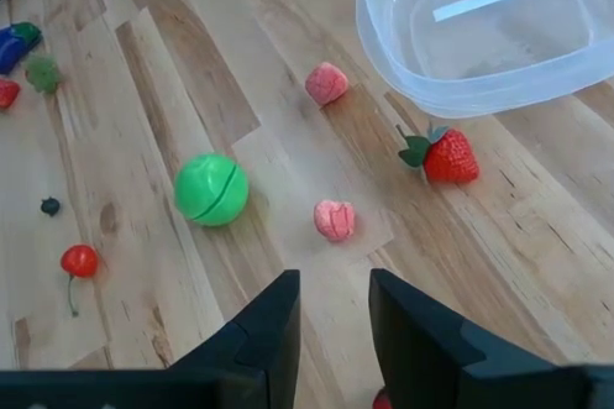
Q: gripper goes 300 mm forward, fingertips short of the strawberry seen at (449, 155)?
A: No.
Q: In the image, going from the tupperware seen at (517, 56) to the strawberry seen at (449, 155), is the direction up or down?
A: down
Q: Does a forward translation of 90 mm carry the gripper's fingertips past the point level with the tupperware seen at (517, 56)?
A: No.
